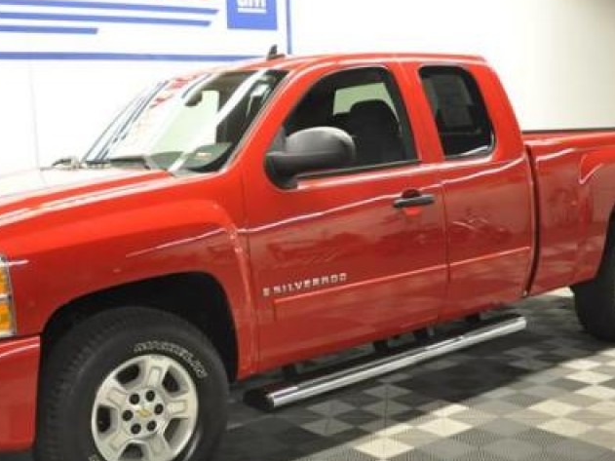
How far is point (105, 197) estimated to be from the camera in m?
3.00

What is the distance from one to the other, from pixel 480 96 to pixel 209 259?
2016 mm

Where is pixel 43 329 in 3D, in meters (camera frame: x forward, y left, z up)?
(2.85, 0.93, -0.35)

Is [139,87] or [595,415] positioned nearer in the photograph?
[595,415]

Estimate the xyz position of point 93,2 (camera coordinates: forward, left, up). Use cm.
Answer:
(601, 156, 166)

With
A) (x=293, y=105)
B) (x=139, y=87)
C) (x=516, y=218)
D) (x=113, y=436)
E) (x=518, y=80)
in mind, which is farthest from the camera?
(x=518, y=80)

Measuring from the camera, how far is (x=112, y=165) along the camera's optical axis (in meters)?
3.72

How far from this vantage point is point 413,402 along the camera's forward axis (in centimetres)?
421

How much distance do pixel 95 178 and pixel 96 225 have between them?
1.58 feet

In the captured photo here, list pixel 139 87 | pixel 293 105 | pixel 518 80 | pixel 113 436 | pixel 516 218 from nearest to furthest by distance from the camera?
pixel 113 436 < pixel 293 105 < pixel 516 218 < pixel 139 87 < pixel 518 80

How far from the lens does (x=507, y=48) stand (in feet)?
30.0

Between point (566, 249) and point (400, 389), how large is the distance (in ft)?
3.97

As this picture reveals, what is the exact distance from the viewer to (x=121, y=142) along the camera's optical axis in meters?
3.90

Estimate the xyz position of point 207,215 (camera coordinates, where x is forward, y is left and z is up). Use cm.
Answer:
(315, 38, 6)

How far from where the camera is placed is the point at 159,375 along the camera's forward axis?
9.94ft

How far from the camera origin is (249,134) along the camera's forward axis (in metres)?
3.44

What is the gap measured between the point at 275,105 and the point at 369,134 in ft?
2.22

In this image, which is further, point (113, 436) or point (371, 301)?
point (371, 301)

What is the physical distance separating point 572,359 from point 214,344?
8.06ft

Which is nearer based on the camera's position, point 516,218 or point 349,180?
point 349,180

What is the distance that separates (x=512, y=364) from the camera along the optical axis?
15.9 feet

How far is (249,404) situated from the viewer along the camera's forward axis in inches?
135

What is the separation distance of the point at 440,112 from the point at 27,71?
9.96 ft
